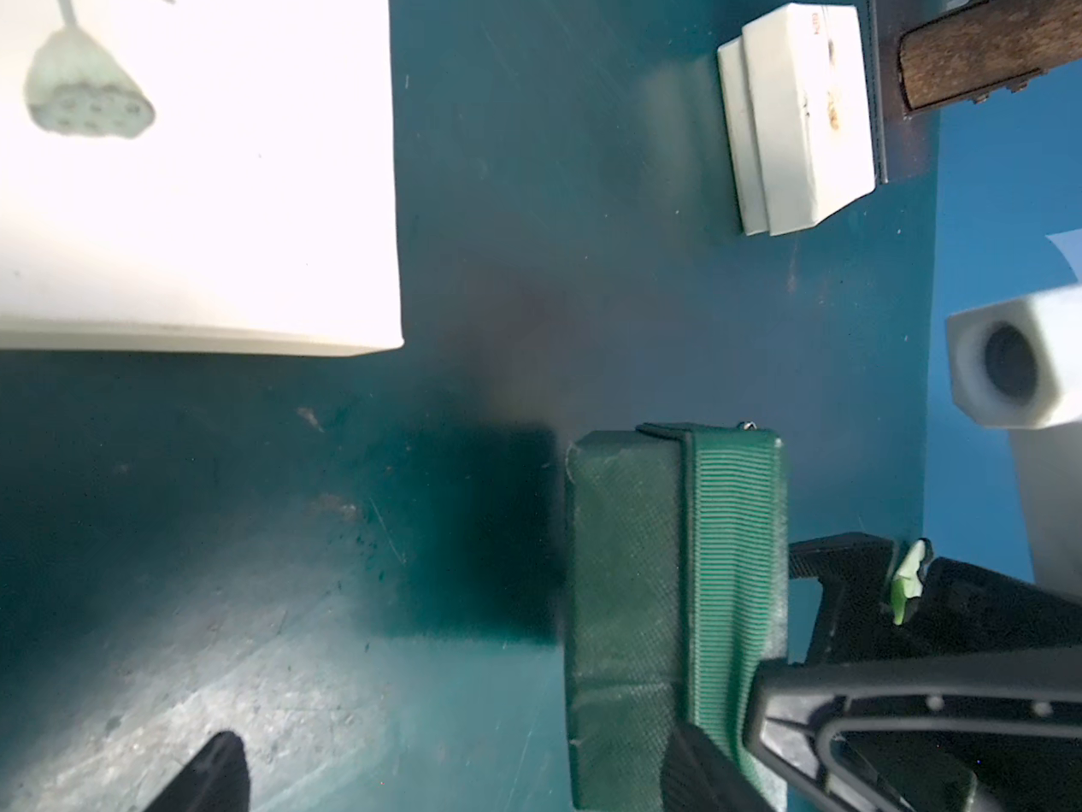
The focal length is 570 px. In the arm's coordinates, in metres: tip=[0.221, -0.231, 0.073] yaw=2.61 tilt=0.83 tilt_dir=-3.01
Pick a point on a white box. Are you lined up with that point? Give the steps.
White box: at (794, 64)
Spot straight below the gripper: (295, 617)
Gap right in the picture ≈ 0.205 m
Gap up in the picture ≈ 0.184 m
Picture right, in the arm's axes = (cos(yaw), sin(yaw)) = (cos(2.61), sin(2.61)) = (-0.862, 0.507)
Picture up, in the arm's axes = (-sin(yaw), cos(yaw)) = (-0.507, -0.862)
Move = gap right · picture right + gap up · picture up = 0.205 · (-0.862, 0.507) + 0.184 · (-0.507, -0.862) = (-0.270, -0.055) m
New position = tip + move = (0.221, -0.231) + (-0.270, -0.055) = (-0.049, -0.286) m
Distance to move = √((-0.270)² + (-0.055)²) = 0.276 m
Lined up (within 0.02 m)? 0.276 ≥ 0.02, so no
